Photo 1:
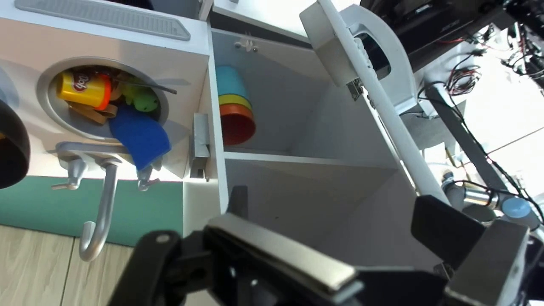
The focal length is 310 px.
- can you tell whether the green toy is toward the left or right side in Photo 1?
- left
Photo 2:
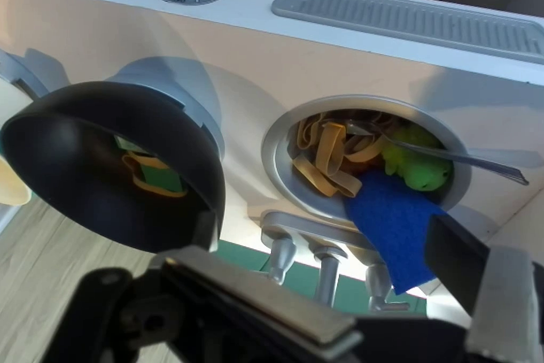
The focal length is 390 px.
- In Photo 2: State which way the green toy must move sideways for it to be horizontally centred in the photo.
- left
